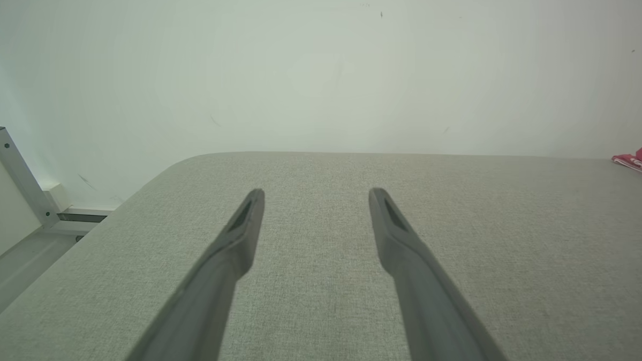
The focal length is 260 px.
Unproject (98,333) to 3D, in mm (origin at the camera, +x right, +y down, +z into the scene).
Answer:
(-188, 130, 201)

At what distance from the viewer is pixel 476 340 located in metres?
0.053

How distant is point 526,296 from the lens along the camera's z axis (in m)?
0.229

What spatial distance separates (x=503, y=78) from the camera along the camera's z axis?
1.983ft

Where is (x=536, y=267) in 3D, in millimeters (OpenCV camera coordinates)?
(216, 86, 255)

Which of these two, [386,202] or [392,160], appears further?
[392,160]

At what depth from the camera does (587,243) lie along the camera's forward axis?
28.1 centimetres

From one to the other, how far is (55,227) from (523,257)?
1122mm

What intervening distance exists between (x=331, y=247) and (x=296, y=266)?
1.69 inches

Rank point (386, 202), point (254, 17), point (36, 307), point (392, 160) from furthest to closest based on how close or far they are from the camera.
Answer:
1. point (254, 17)
2. point (392, 160)
3. point (36, 307)
4. point (386, 202)

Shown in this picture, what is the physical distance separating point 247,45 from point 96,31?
366 mm

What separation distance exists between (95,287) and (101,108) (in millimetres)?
630

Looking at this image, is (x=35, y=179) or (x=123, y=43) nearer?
(x=123, y=43)

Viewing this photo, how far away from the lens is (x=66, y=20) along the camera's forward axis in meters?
0.571

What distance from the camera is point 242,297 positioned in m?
0.230

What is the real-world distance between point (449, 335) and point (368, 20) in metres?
0.637

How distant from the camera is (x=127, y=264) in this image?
0.876 ft

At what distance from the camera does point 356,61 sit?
0.601 meters

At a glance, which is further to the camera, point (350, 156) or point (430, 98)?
point (430, 98)

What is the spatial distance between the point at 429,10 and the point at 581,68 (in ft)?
1.263

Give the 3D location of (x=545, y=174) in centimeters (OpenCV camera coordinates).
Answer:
(37.0, -0.9, 42.7)

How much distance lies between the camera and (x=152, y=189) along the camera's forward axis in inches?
16.31

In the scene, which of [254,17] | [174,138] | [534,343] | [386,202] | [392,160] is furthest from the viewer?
[174,138]
